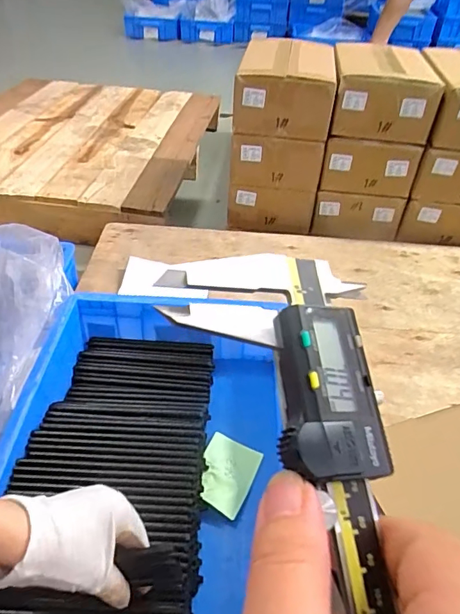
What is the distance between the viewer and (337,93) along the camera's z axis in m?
0.85

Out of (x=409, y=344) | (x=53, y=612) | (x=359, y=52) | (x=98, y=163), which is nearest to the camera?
(x=53, y=612)

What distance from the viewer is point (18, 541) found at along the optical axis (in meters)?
0.29

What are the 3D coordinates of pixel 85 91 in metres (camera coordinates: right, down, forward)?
(-0.529, -0.787, 1.696)

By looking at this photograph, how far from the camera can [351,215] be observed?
3.300ft

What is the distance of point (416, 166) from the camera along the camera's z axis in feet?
3.01

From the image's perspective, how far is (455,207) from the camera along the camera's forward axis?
3.135 ft

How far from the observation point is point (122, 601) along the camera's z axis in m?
0.35

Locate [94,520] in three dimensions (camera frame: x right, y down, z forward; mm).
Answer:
(-96, 151, 327)

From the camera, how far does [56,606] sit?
1.221 ft

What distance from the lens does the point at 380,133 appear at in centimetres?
88.7

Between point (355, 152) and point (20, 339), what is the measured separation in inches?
27.92

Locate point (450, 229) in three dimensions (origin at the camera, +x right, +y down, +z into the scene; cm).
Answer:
(47.0, -16.6, 99.0)

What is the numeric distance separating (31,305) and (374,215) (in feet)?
2.44

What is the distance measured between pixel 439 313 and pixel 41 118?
1.41 meters

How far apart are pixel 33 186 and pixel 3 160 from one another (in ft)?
0.66

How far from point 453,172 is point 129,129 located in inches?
39.29

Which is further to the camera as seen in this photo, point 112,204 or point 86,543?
point 112,204

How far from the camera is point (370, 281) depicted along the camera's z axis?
88.6cm

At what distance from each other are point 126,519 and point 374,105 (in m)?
0.81

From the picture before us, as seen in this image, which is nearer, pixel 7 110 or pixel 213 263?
pixel 213 263

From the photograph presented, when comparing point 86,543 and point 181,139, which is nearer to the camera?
point 86,543

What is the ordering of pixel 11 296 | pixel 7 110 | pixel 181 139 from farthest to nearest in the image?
pixel 7 110
pixel 181 139
pixel 11 296
